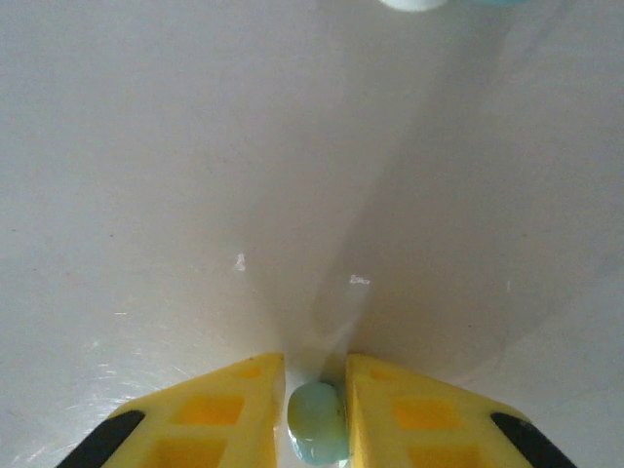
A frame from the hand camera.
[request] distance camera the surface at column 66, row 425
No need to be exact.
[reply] 5 inches
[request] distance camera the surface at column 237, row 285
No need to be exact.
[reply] 3 inches
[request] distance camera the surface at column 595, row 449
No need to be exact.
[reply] 4 inches
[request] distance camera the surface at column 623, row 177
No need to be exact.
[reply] 2 inches
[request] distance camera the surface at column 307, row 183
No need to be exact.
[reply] 3 inches
